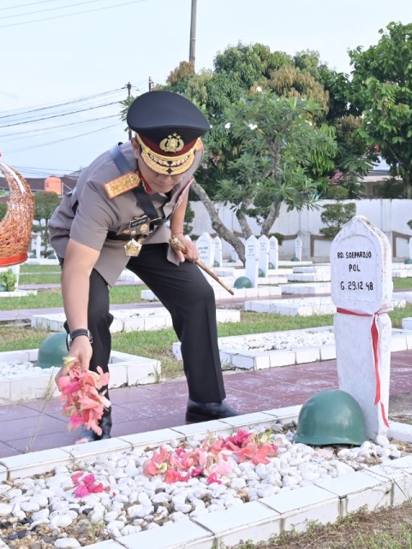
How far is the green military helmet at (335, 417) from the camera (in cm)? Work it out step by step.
Edge pixels: (297, 421), (365, 421)
Real size ≈ 30.5 cm
Size in pixels = 365 − 297 = 68 px
Focal length ≈ 810 px
Depth = focal length × real size ÷ size in pixels = 810 × 30.5 ÷ 68 = 363.3 cm
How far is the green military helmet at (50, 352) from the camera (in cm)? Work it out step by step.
Edge pixels: (54, 332), (54, 367)
Real size ≈ 24.4 cm
Size in pixels = 367 − 332 = 35 px
Depth = focal length × real size ÷ size in pixels = 810 × 24.4 ÷ 35 = 564.7 cm
